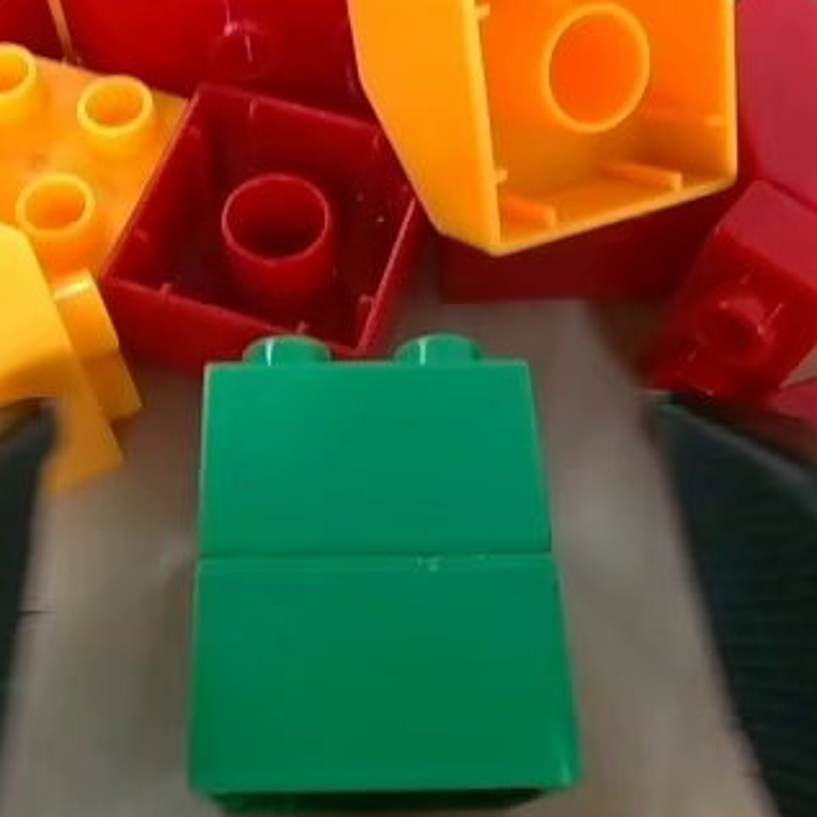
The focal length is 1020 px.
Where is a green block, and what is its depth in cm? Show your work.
Position in the image: (356, 681)
Edge pixels: (190, 685), (567, 680)
Apparent span = sqrt((567 - 190)^2 + (685 - 680)^2) = 377 px
Actual span: about 3.2 cm
Distance from the camera = focal length * actual span / apparent span = 1020 * 3.2 / 377 = 8.7 cm
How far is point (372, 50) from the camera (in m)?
0.109
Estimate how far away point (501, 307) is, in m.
0.130
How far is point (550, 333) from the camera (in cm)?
12.8
